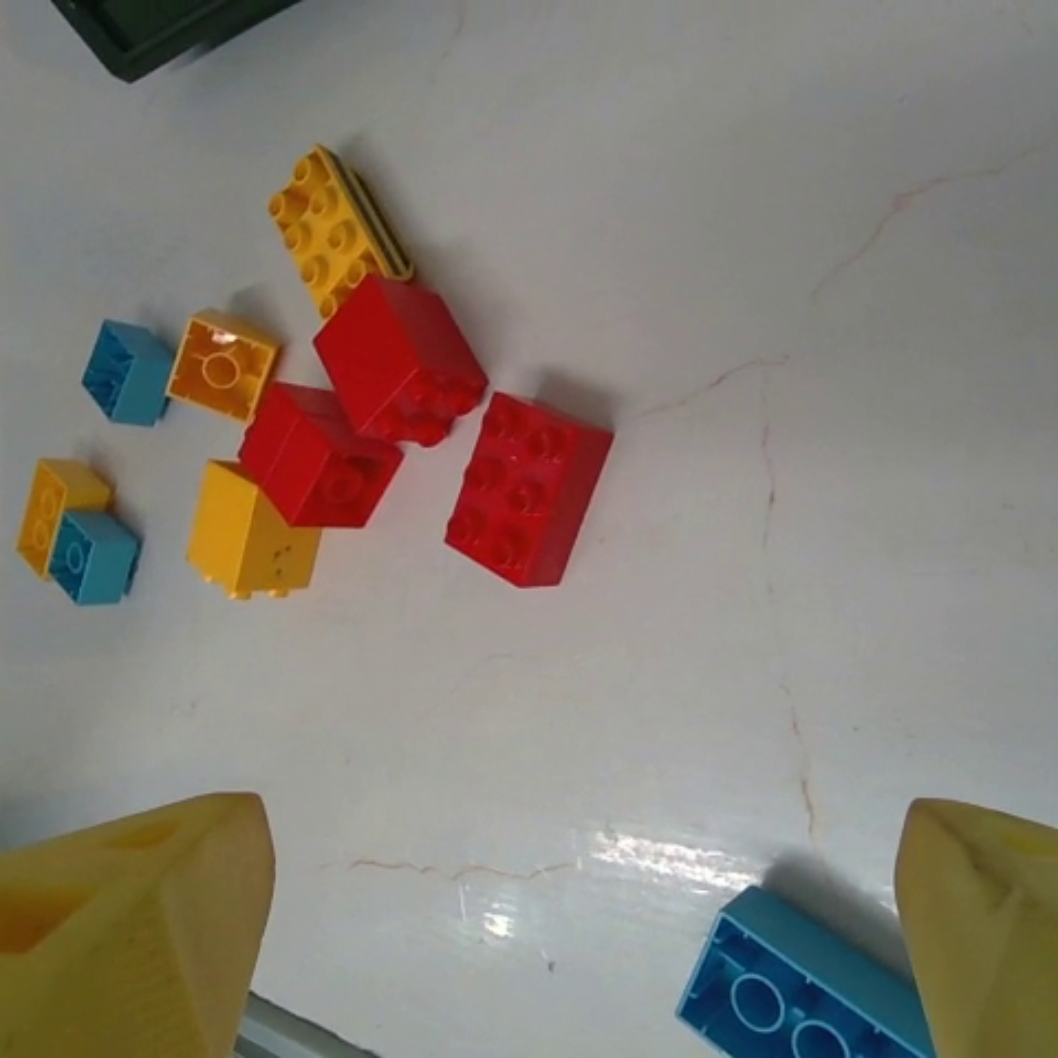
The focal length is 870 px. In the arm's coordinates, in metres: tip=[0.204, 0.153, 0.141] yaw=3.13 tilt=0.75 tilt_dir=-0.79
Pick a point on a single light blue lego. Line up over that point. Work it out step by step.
Single light blue lego: pixel (787, 1003)
Where the gripper would land: (892, 688)
Gap right in the picture ≈ -0.018 m
Gap up in the picture ≈ -0.069 m
Picture right, in the arm's axes = (cos(yaw), sin(yaw)) = (cos(3.13), sin(3.13)) = (-1.000, 0.012)
Picture up, in the arm's axes = (-sin(yaw), cos(yaw)) = (-0.012, -1.000)
Move = gap right × picture right + gap up × picture up = -0.018 × (-1.000, 0.012) + (-0.069) × (-0.012, -1.000) = (0.019, 0.069) m
Goal = tip + move = (0.204, 0.153) + (0.019, 0.069) = (0.223, 0.222) m
Distance to move = √(0.019² + 0.069²) = 0.072 m
Lined up before moving (within 0.02 m)? 0.072 ≥ 0.02, so no
